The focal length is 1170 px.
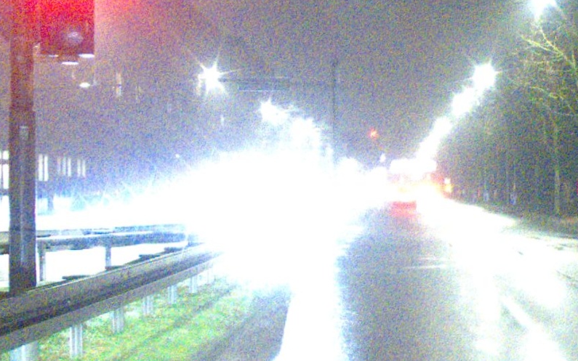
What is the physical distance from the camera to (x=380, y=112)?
42.0 metres

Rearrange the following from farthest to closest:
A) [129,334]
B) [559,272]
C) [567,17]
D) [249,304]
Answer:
[567,17]
[559,272]
[249,304]
[129,334]

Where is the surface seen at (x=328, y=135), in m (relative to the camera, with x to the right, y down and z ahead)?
(1.44, -1.56, 42.34)

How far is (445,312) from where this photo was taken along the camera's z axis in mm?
14932

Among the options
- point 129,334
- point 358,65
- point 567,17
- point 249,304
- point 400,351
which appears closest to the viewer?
point 129,334

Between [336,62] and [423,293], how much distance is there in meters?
28.5

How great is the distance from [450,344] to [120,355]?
362cm

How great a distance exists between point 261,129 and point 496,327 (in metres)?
29.1

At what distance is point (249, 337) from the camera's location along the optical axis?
12.6 meters

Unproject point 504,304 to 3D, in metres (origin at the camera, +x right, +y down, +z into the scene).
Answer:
(2.95, 1.63, 15.93)

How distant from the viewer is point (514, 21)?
57.1m

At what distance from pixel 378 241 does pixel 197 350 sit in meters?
32.1

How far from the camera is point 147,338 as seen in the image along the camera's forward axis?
1067 centimetres

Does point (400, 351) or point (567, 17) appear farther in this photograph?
point (567, 17)

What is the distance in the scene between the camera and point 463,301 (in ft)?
54.4

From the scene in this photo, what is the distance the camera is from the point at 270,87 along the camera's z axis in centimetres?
4590

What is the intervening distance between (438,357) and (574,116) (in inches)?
1682

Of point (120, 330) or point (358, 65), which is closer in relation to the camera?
point (120, 330)

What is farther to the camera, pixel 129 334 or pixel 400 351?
pixel 400 351

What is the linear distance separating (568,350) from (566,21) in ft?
159

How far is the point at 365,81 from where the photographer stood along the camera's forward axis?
42.1 m

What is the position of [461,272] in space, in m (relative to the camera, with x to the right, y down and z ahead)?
(3.18, 1.63, 21.57)

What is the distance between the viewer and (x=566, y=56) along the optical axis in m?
56.7
